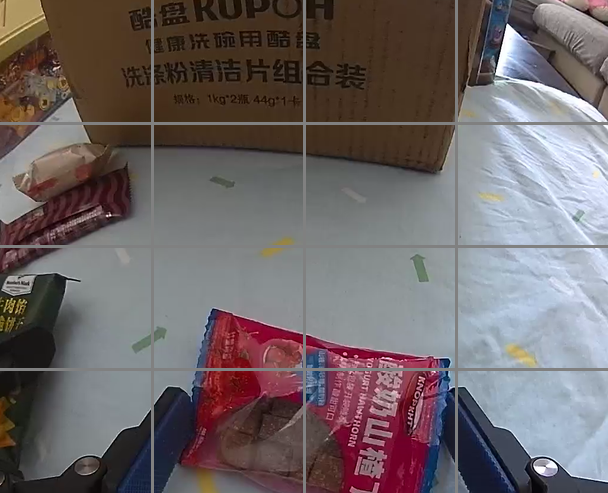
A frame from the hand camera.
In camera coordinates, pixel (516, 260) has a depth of fifteen centimetres.
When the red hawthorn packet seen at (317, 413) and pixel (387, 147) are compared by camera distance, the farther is pixel (387, 147).
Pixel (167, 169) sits twenty centimetres from the camera.
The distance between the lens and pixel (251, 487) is nine centimetres.
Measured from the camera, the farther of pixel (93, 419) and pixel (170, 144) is pixel (170, 144).
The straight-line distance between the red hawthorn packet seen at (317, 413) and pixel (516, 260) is twelve centimetres.
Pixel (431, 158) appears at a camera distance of eighteen centimetres.
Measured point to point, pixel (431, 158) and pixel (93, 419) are twenty centimetres apart.
